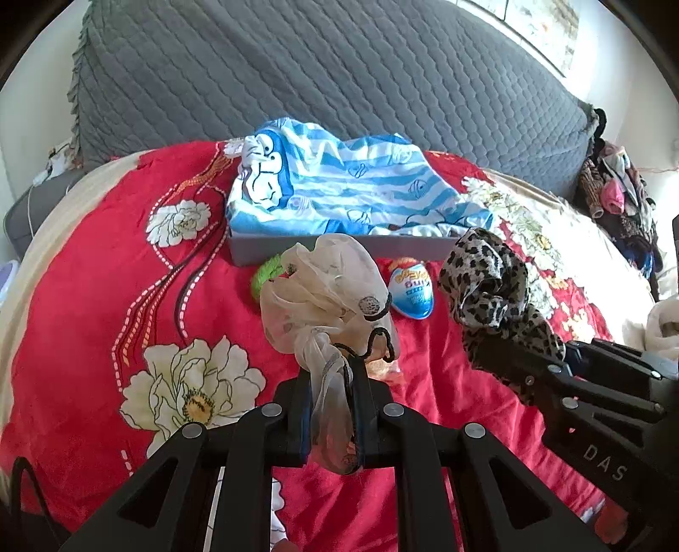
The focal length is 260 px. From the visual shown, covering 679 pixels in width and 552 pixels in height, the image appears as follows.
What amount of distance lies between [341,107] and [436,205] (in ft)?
1.32

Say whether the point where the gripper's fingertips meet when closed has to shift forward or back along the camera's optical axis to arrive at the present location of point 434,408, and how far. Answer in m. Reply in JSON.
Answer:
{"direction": "forward", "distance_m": 0.065}

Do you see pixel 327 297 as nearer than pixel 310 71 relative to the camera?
Yes

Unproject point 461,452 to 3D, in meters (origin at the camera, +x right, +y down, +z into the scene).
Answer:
(0.038, 0.049, 0.060)

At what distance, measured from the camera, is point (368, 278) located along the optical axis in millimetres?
121

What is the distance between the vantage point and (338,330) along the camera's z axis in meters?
0.11

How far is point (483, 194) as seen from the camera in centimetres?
47.5

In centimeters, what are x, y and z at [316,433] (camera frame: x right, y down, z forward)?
(-0.7, 5.4, 8.7)

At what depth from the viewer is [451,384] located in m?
0.21

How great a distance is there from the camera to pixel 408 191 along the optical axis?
1.224 feet

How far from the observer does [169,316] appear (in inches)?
8.30

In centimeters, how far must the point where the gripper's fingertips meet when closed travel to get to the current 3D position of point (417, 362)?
12.2

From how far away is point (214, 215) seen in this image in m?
0.31

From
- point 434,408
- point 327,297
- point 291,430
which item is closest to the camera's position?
point 291,430

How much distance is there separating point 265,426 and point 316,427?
0.086 feet

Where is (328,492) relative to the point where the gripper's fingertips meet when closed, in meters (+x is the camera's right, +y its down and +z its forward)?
(-0.004, 0.103, 0.008)

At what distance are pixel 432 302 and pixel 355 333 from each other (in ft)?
0.51

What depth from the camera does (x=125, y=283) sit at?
218 millimetres

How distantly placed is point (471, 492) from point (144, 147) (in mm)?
911

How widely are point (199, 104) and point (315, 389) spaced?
752 mm

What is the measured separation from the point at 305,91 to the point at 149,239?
0.51 metres

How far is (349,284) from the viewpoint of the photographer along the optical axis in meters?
0.12

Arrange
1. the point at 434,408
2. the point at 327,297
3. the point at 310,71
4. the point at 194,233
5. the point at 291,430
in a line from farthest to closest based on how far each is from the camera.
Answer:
the point at 310,71 > the point at 194,233 > the point at 434,408 > the point at 327,297 > the point at 291,430

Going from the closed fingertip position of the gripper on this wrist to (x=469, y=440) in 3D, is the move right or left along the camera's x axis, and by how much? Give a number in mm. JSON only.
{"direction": "right", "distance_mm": 40}

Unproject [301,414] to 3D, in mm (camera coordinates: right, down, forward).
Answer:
(-11, 41, 78)

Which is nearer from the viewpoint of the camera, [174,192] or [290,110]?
[174,192]

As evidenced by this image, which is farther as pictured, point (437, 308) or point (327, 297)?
point (437, 308)
